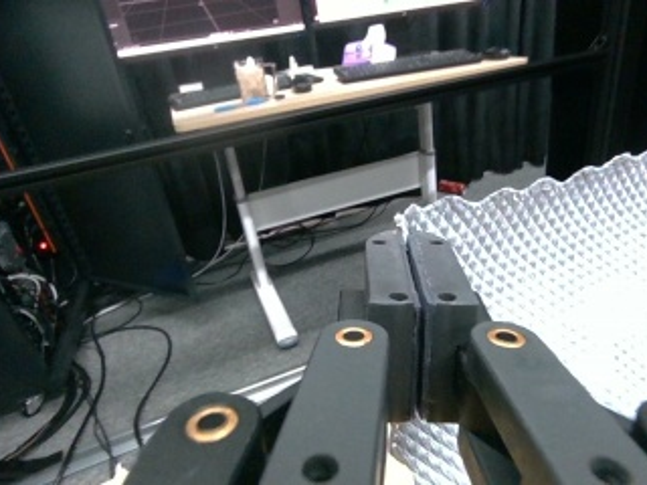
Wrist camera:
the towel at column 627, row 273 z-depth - 0.6 feet
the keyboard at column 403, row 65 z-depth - 4.1 feet
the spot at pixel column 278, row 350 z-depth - 4.6 feet
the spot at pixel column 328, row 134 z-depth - 6.4 feet
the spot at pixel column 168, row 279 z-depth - 4.9 feet
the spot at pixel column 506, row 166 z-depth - 7.9 feet
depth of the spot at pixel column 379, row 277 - 0.3 feet
